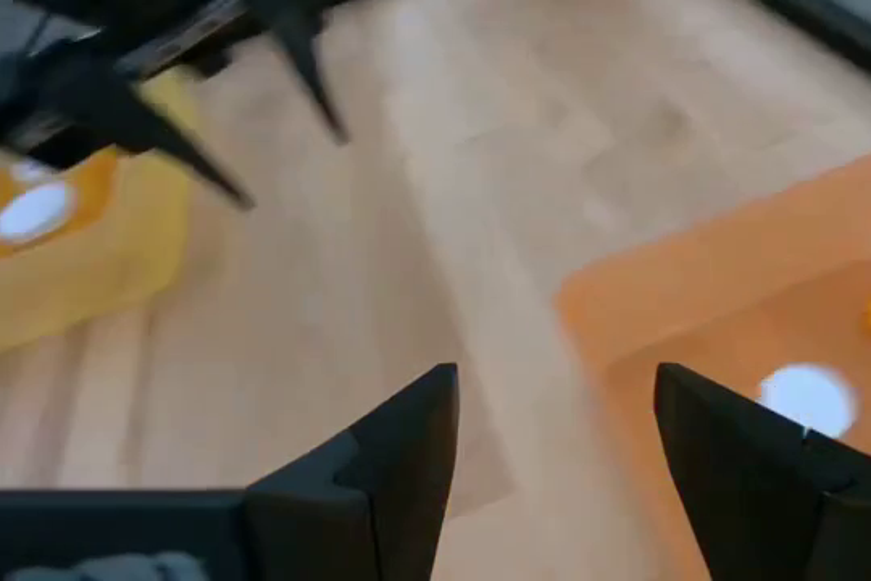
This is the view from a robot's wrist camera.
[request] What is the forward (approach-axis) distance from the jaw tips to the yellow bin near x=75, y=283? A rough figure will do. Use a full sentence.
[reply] Depth-wise, along the approach, the yellow bin near x=75, y=283 lies in front of the fingers by 8 inches.
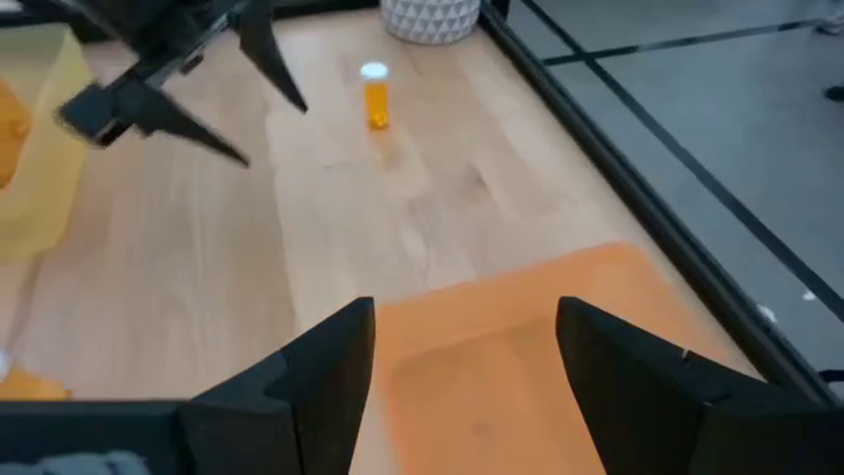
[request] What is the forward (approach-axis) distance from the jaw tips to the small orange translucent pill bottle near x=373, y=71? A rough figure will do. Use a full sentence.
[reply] Depth-wise, along the approach, the small orange translucent pill bottle near x=373, y=71 lies in front of the fingers by 13 inches.
